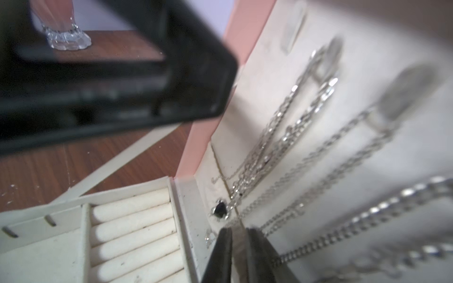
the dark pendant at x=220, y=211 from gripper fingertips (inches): 0.9
